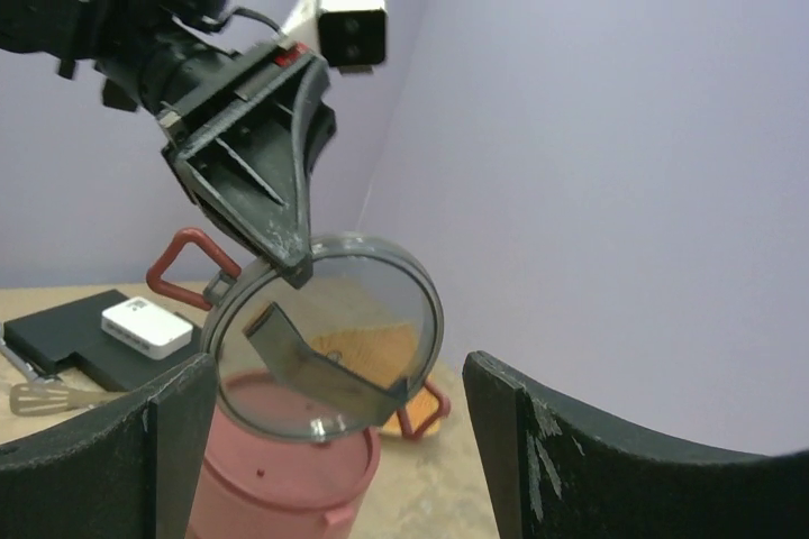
Question: What's the end-to-end length of the small white box? A rough figure will do. Don't use digits.
Answer: Eleven centimetres.

Question: Quick one: depth of the small white box? A rough figure will do. Don't use digits.
Answer: Sixty-three centimetres.

